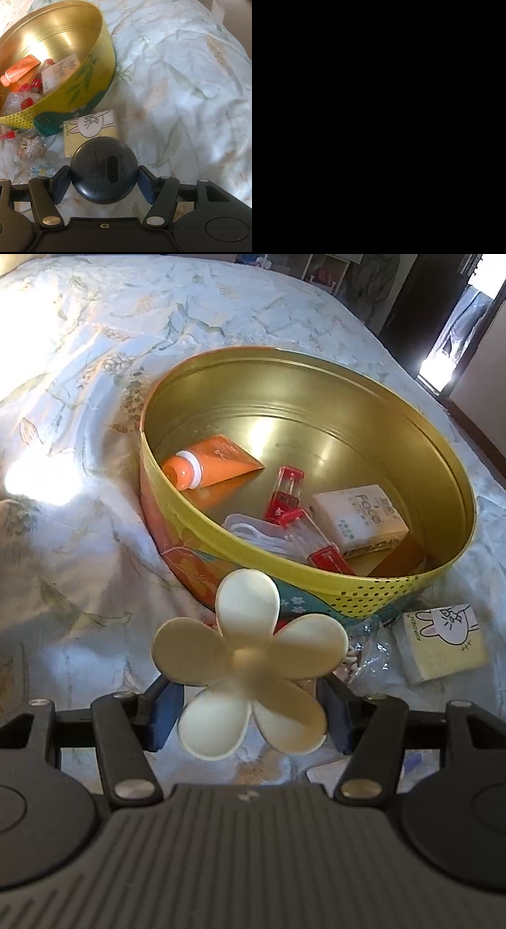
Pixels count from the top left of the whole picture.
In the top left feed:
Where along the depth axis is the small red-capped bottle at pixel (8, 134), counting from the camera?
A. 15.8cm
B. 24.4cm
B
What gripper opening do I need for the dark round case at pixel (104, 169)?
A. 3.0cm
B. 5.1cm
B
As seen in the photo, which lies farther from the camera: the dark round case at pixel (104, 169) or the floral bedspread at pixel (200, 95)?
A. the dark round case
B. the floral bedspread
B
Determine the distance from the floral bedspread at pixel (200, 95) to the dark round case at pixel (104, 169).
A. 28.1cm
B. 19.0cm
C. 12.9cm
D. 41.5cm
B
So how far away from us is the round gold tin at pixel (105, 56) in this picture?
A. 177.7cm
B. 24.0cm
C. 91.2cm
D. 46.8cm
B
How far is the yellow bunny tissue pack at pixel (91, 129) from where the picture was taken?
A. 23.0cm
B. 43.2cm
A
